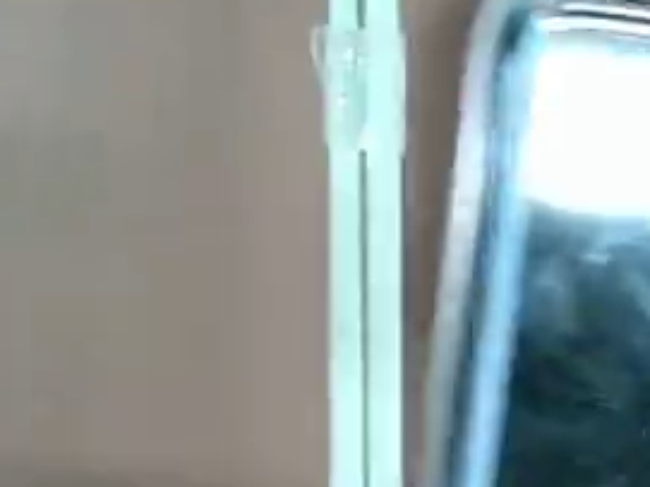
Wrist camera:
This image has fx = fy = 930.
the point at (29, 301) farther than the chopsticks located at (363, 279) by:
7.7 centimeters
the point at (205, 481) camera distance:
23.1 centimeters
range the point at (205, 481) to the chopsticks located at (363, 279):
10.3 centimeters
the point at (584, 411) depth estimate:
22.6 centimeters
